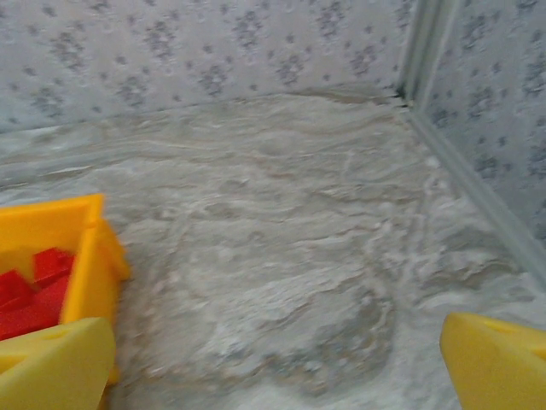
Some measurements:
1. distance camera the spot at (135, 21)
That's 412 millimeters.
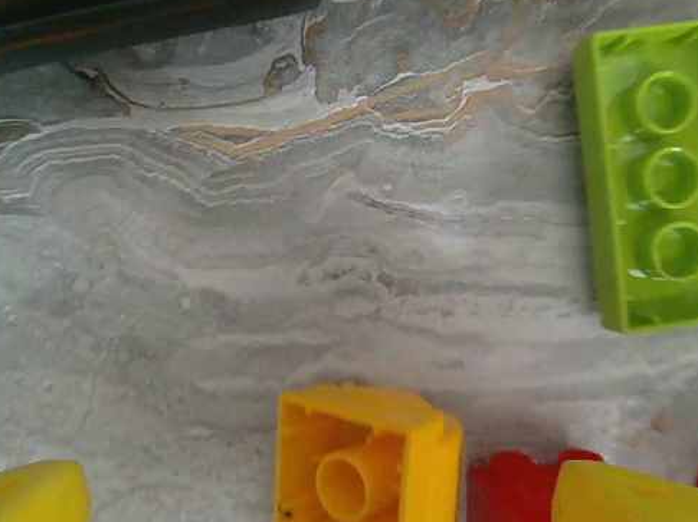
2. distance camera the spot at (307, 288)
That's 130 millimeters.
